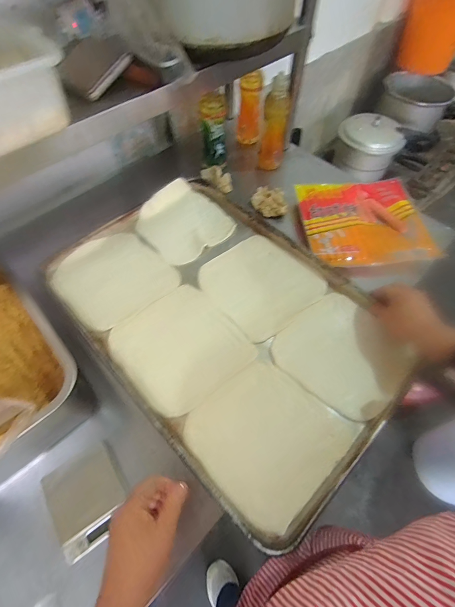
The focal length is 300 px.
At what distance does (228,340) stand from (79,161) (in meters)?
0.687

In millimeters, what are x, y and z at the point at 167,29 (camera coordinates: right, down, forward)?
(-101, -464, 517)

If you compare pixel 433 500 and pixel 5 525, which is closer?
pixel 5 525

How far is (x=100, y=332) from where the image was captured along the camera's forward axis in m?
0.515

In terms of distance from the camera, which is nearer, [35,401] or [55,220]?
[35,401]

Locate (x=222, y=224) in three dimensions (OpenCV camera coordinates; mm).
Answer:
(-10, -167, 644)

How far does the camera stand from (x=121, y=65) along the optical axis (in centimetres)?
50.0

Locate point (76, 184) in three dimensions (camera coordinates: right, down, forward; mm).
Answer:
(-426, -336, 859)

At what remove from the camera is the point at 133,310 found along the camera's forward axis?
544 millimetres

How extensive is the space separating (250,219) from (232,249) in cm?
9.2

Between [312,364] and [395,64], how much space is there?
176.9 centimetres

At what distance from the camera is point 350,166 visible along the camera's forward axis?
147.9cm

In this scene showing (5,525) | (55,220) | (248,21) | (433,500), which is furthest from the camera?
(433,500)

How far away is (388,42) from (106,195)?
1.553 meters

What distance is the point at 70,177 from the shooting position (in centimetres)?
84.2

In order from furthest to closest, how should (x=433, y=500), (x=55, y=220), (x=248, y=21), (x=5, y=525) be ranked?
1. (x=433, y=500)
2. (x=55, y=220)
3. (x=248, y=21)
4. (x=5, y=525)

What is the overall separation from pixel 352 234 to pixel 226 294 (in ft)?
1.212

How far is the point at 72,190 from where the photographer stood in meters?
0.858

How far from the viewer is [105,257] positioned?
0.598 meters

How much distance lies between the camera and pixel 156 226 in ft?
2.078

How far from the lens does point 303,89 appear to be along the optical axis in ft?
4.271

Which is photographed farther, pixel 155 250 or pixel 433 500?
pixel 433 500

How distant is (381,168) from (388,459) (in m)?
1.264
